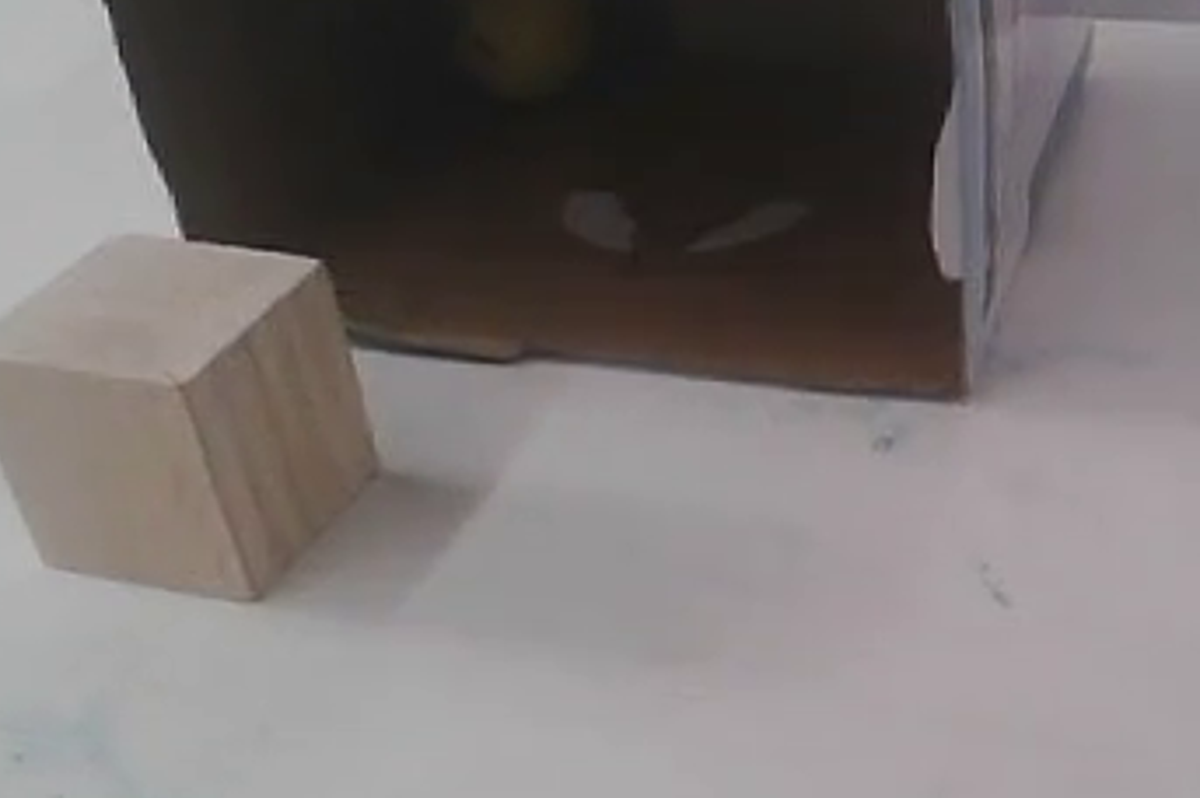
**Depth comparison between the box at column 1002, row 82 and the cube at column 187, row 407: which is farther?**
When the box at column 1002, row 82 and the cube at column 187, row 407 are compared by camera distance, the farther is the box.

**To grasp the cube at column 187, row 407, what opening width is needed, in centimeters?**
The real width of the cube at column 187, row 407 is roughly 8.5 centimeters.

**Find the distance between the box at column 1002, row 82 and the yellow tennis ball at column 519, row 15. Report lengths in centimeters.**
The actual distance between the box at column 1002, row 82 and the yellow tennis ball at column 519, row 15 is close to 23.0 centimeters.

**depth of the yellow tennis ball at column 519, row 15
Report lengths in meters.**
The range from the camera to the yellow tennis ball at column 519, row 15 is 0.613 meters.

